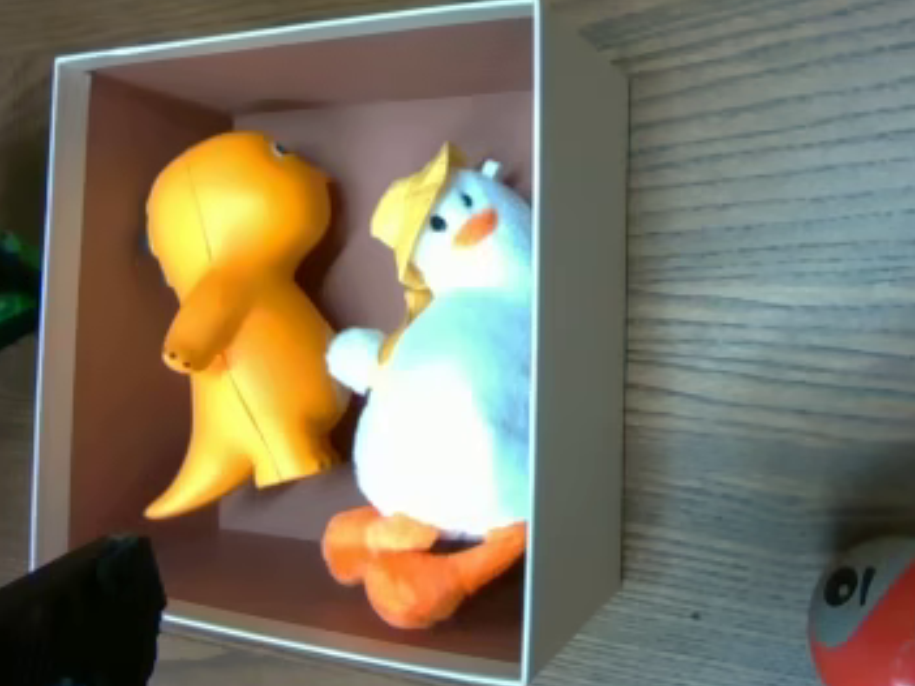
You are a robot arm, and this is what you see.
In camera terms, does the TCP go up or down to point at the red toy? Down.
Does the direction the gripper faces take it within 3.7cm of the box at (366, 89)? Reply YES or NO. NO.
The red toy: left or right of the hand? Right.
